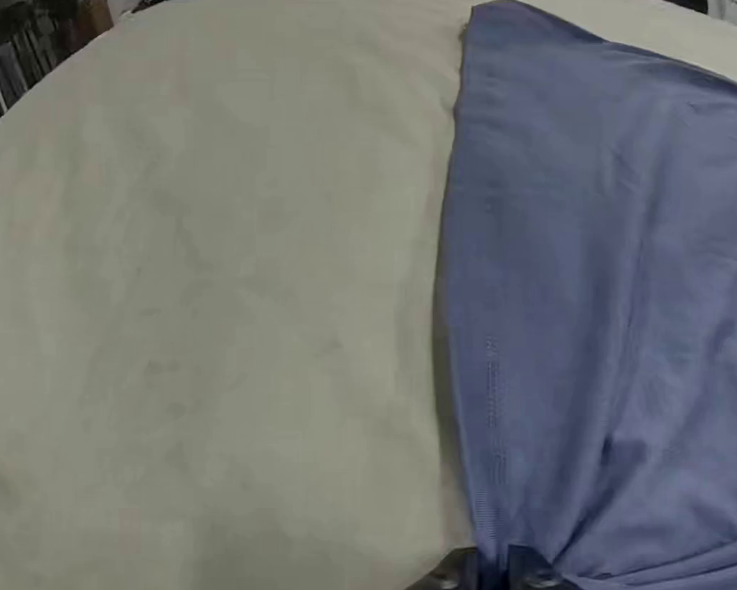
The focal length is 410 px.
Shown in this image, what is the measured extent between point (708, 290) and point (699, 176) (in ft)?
0.311

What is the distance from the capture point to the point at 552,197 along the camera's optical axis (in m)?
0.200

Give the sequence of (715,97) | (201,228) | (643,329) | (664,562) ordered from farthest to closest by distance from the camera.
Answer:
(715,97), (201,228), (643,329), (664,562)

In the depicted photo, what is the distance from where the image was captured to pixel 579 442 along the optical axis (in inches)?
5.45

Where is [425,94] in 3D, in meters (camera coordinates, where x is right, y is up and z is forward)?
(0.029, 0.133, 0.252)

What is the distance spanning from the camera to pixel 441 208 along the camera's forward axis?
0.196 m

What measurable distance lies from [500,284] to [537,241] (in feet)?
0.106

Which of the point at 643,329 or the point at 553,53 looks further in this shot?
the point at 553,53

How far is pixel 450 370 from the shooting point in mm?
160

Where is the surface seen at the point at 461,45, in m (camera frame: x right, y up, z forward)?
(0.063, 0.216, 0.308)

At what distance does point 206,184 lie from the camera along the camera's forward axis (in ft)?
0.692

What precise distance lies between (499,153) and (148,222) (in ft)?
0.623

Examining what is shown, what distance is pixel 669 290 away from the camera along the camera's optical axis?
17.1 cm

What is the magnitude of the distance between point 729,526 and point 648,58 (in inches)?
15.29

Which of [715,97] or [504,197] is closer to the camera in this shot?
[504,197]

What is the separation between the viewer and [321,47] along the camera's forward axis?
32.4 cm

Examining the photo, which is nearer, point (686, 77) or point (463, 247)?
point (463, 247)

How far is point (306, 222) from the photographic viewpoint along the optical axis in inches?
7.42

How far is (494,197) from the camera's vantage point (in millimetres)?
200

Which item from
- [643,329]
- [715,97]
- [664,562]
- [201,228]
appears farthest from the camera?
[715,97]

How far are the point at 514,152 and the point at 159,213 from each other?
0.631 feet

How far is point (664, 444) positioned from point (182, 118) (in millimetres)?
349

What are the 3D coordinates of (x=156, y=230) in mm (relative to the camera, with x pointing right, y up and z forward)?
(-108, 35, 194)
